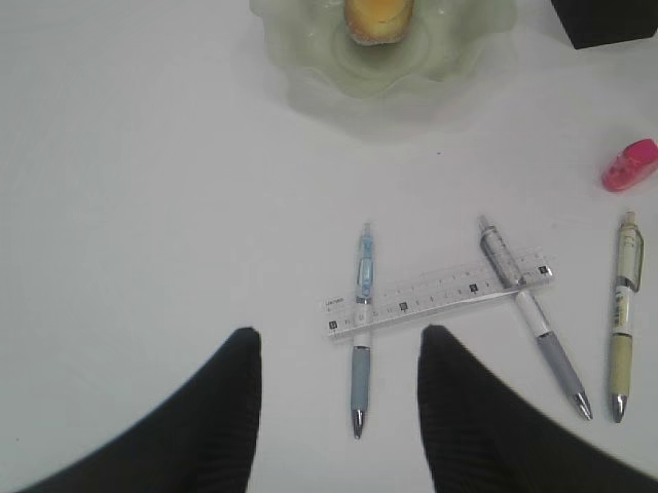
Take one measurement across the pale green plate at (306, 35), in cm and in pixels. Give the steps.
Real span ≈ 17.3 cm
Edges: (267, 48), (481, 48)
Apparent span = 481 − 267 = 214 px
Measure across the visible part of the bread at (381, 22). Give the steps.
Real span ≈ 5.2 cm
Edges: (346, 22), (408, 22)
Apparent span = 408 − 346 = 62 px
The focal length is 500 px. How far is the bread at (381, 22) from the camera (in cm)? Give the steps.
Depth = focal length × real span / apparent span = 500 × 5.2 / 62 = 41.9 cm
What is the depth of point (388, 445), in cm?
31.8
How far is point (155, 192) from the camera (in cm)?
41.8
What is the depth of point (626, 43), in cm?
45.0
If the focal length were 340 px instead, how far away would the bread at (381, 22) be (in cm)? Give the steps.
Depth = focal length × real span / apparent span = 340 × 5.2 / 62 = 28.5 cm
